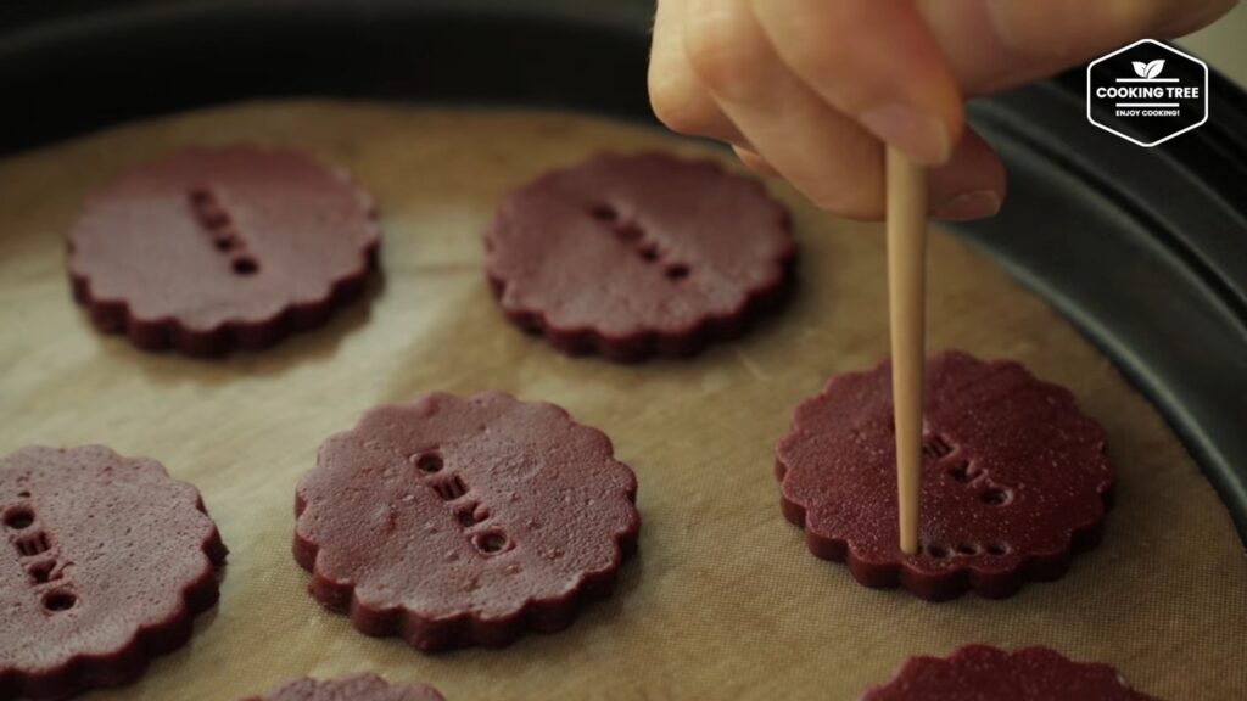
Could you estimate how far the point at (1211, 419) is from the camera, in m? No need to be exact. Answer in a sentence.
The point at (1211, 419) is at a depth of 0.38 m.
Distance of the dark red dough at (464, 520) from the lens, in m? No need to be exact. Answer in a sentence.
The camera sees the dark red dough at (464, 520) at a depth of 0.37 m.
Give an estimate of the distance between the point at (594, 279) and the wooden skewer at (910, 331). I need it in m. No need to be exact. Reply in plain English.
Straight-line distance, the point at (594, 279) to the wooden skewer at (910, 331): 0.09 m.
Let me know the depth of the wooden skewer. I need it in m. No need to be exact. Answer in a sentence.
From where the picture was taken, the wooden skewer is about 0.34 m away.
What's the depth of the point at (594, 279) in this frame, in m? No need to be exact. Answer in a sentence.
The camera is separated from the point at (594, 279) by 0.41 m.
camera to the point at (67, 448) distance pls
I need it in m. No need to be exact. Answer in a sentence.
The depth of the point at (67, 448) is 0.39 m.
